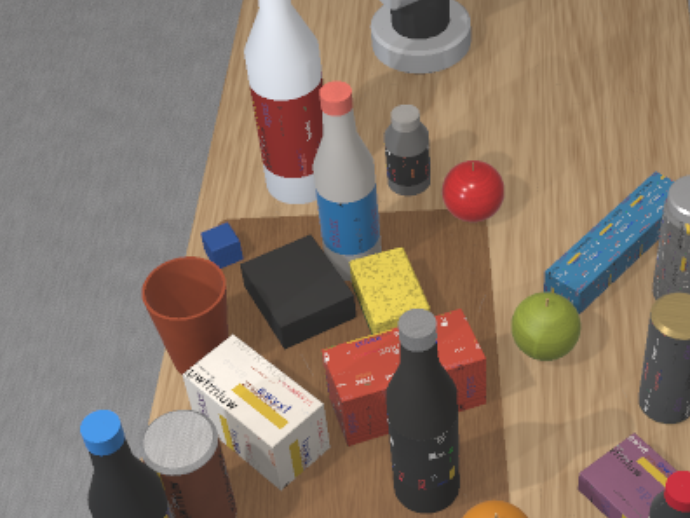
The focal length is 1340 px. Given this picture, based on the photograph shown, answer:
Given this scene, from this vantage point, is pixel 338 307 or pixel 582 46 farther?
pixel 582 46

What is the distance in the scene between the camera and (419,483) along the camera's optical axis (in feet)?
3.81

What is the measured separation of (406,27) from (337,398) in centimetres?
54.6

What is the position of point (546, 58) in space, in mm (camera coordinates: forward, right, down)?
(1608, 242, -241)

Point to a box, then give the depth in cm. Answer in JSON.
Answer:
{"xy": [258, 410], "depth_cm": 120.0}

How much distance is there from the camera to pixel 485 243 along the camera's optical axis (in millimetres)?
1411

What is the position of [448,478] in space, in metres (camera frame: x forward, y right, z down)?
(1.167, 0.091, 0.192)

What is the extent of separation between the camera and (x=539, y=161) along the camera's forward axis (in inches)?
58.67

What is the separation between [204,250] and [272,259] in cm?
9.6

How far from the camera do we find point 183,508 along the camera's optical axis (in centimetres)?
114.2

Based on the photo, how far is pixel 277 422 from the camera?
46.82 inches

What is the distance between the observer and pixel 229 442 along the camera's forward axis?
4.105ft

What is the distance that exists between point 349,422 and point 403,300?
15.2cm

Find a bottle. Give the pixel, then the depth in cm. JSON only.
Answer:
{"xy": [422, 419], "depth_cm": 109.2}

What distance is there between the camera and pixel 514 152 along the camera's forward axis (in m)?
1.50

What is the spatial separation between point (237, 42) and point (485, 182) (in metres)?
0.44

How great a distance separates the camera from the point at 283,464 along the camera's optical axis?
1202mm
